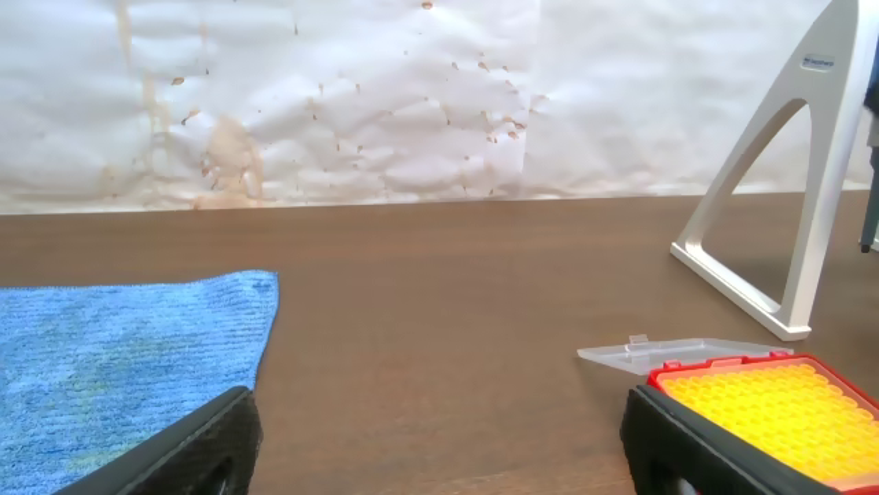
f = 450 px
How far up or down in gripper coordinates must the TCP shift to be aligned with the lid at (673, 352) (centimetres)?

17.2 cm down.

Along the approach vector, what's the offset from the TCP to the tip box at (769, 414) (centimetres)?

12.5 cm.

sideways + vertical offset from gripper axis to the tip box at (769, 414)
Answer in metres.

0.187 m to the right, 0.122 m down.

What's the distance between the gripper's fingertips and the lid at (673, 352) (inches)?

13.8 in.

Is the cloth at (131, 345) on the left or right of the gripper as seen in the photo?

Left.

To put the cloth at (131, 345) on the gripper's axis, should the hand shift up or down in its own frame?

Down.

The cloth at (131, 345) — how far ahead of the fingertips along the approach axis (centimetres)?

19.1 cm.

